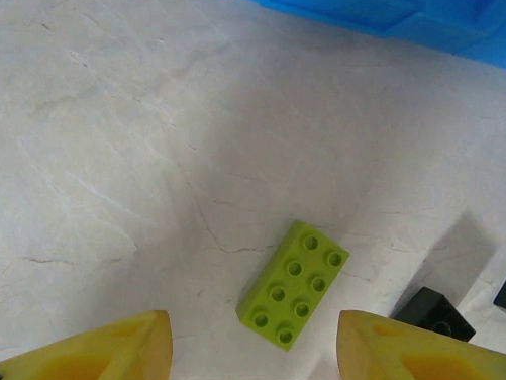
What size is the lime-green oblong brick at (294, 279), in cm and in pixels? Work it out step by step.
Real size ≈ 6.2 cm
Opposite edges: (259, 334), (323, 234)
Size in the image = √((323 - 259)² + (334 - 234)²) = 119 px
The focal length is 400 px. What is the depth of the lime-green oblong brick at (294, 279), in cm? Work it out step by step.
Depth = focal length · real size / size in the image = 400 · 6.2 / 119 = 20.8 cm
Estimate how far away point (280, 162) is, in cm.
22.9
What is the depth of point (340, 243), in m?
0.236
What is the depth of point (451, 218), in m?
0.249
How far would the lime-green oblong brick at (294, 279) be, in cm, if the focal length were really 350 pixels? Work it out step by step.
Depth = focal length · real size / size in the image = 350 · 6.2 / 119 = 18.2 cm
